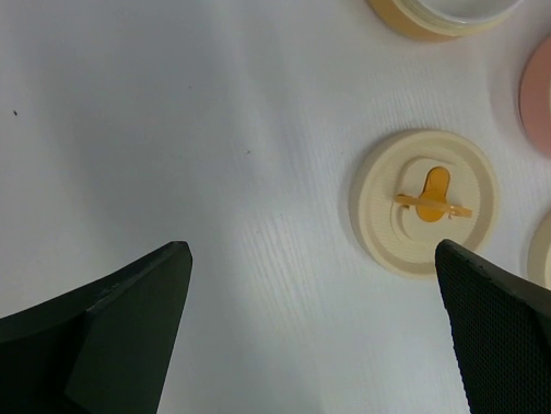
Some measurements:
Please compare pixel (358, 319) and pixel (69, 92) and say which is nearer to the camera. pixel (69, 92)
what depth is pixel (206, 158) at approx. 304 millimetres
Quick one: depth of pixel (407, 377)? approx. 356 millimetres
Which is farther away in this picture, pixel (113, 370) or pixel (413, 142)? pixel (413, 142)
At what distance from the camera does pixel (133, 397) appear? approx. 109 millimetres
